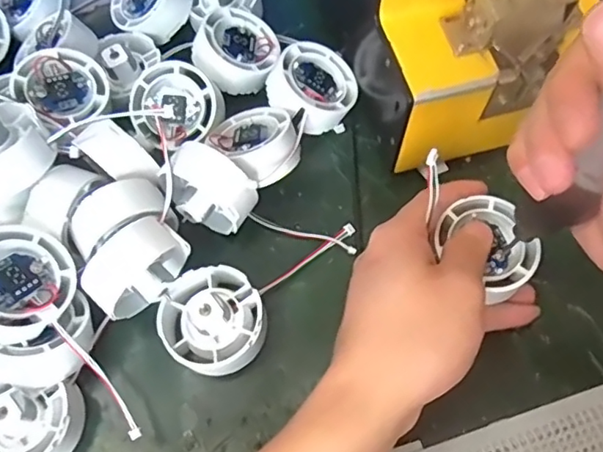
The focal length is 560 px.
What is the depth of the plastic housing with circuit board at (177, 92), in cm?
35.0
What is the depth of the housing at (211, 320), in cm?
29.7
